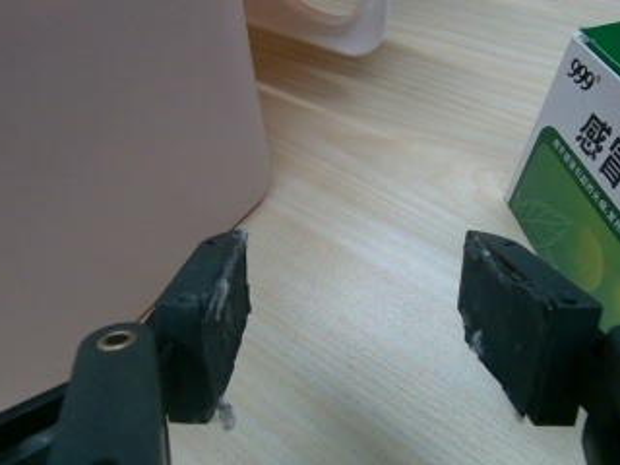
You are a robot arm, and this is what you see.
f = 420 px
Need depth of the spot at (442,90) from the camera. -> 0.233 m.
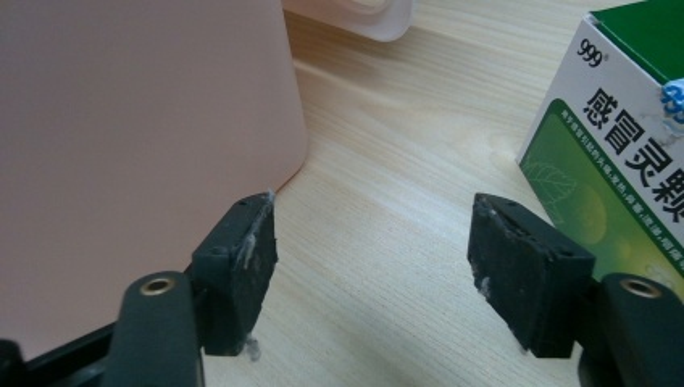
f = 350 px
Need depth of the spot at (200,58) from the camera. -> 0.110 m.
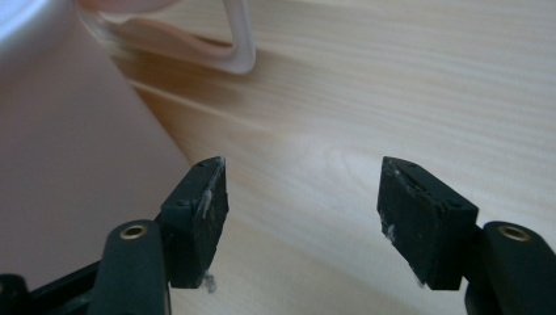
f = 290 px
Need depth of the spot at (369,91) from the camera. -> 0.221 m.
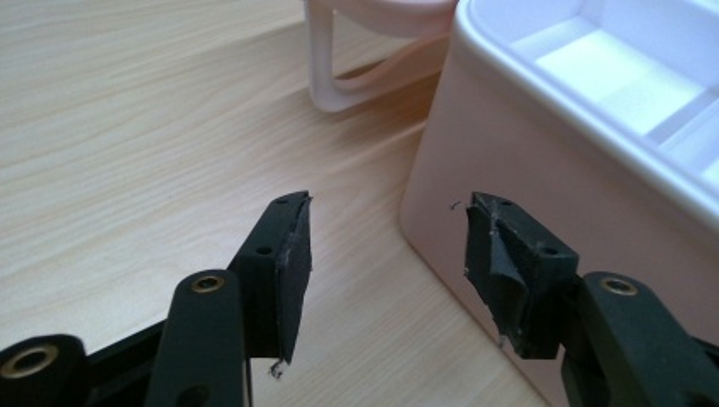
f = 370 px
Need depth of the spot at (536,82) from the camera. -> 0.107 m.
